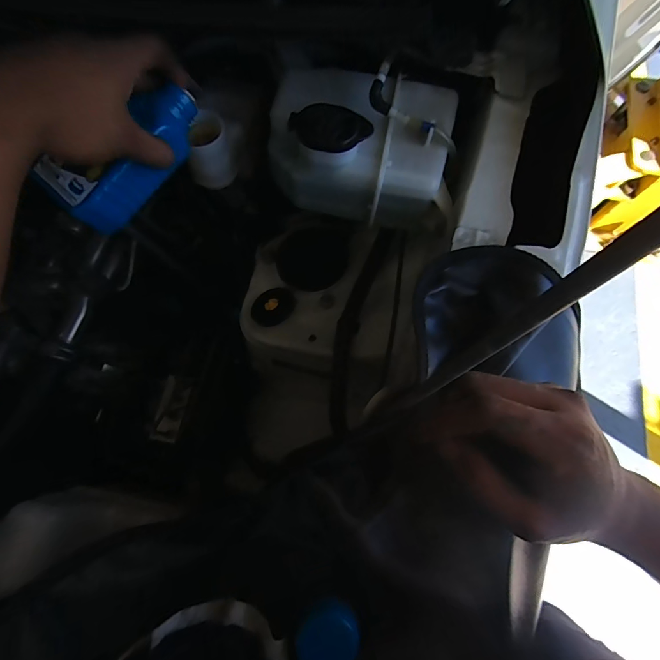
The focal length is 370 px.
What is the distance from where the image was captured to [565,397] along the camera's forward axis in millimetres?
204

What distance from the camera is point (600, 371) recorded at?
4.559 feet

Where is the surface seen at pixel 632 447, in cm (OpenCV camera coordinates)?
(104.9, 40.6, 129.0)

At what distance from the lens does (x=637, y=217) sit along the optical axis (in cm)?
139.3

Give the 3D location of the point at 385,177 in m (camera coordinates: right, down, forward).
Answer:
(0.048, -0.131, 0.319)

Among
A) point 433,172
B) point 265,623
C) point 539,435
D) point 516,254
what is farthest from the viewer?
point 433,172

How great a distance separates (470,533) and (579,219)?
24.6cm

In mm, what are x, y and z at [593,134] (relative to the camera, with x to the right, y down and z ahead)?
(195, -144, 275)

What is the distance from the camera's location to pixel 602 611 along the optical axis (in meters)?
0.708

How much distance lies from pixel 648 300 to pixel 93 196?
5.930ft

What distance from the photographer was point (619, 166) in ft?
3.955

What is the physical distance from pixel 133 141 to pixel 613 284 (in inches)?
67.54

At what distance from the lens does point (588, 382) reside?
1.385 meters

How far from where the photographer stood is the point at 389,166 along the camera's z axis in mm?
317

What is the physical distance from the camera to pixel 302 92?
343 millimetres

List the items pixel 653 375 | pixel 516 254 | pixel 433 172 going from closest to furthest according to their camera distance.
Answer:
pixel 516 254 → pixel 433 172 → pixel 653 375

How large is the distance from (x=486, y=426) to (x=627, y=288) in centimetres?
165.8

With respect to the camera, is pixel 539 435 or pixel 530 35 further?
pixel 530 35

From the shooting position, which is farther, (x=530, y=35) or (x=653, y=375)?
(x=653, y=375)

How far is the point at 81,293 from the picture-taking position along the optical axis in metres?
0.500

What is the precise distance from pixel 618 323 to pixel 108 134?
1.748 meters

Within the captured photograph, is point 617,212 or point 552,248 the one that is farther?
point 617,212

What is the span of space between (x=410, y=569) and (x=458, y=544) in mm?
35
